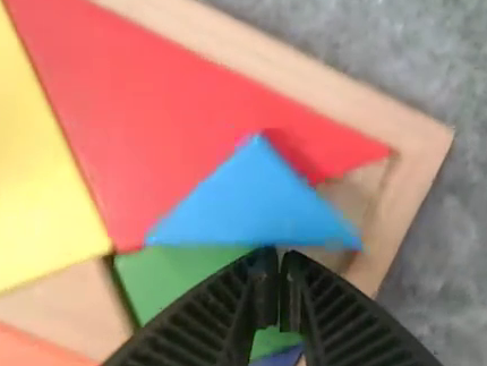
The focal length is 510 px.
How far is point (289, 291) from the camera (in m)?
0.11
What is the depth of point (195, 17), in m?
0.11
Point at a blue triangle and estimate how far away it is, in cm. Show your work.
Position in the image: (255, 199)
Edge pixels: (253, 246), (255, 136)
Size in the image = sqrt((255 - 253)^2 + (246 - 136)^2) = 110 px
Physical size: about 2.6 cm
Depth = focal length * physical size / size in the image = 510 * 2.6 / 110 = 12.1 cm
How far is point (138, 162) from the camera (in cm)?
12.2
